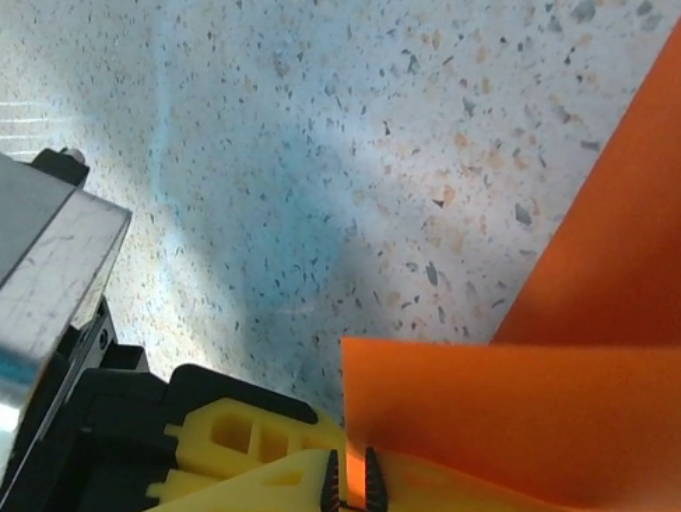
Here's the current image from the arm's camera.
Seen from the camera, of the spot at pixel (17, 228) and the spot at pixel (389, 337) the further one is the spot at pixel (389, 337).
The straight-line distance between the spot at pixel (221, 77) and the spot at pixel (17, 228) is 112 millimetres.
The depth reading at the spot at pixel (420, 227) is 123 millimetres.
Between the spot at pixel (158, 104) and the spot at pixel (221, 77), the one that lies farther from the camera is the spot at pixel (158, 104).
